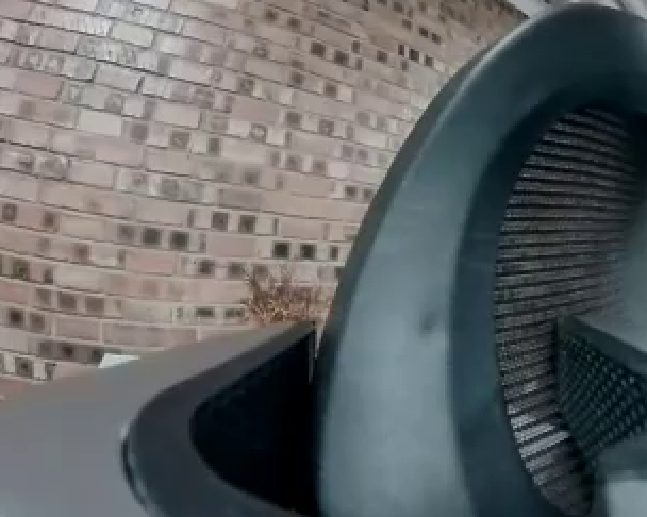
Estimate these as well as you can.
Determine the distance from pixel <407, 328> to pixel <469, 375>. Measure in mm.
18 millimeters.

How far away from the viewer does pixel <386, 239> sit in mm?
65 millimeters.

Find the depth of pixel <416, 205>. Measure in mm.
64 millimeters.

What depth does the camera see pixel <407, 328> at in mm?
65 millimeters.

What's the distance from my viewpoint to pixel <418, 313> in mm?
65 millimeters.

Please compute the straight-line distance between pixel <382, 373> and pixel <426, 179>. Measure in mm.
41 millimeters.

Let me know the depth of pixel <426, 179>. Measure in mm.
63 millimeters.

